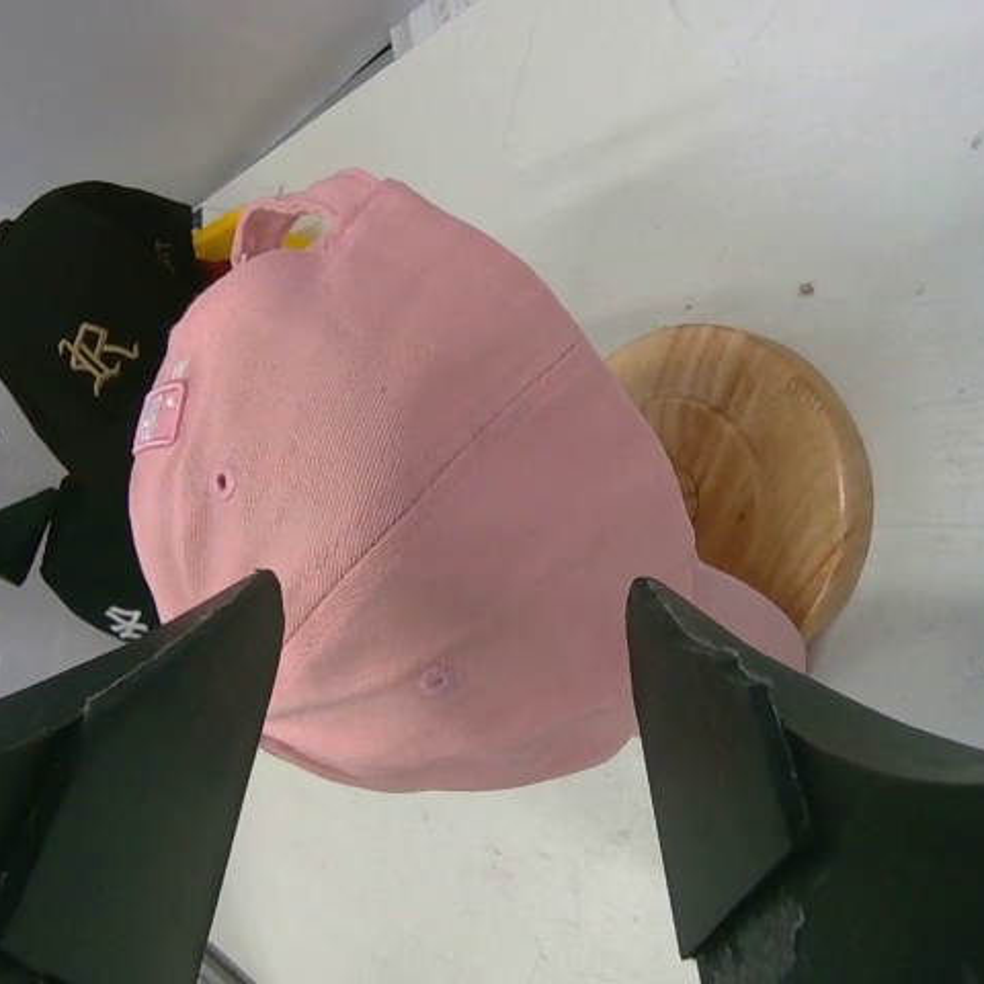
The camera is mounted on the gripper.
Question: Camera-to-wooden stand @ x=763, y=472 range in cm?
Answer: 31.2 cm

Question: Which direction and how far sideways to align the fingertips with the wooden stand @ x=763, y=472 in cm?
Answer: 11.3 cm right

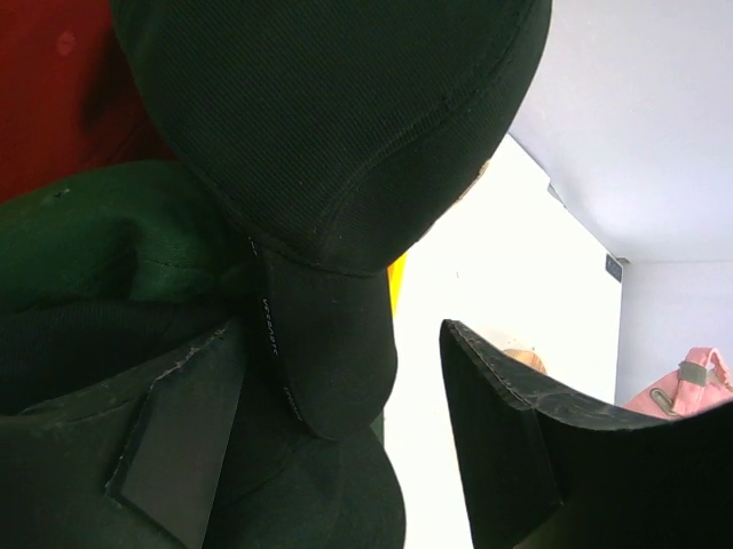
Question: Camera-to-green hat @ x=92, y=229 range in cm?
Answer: 11.7 cm

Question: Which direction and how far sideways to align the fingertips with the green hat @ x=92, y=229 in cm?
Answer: 6.4 cm left

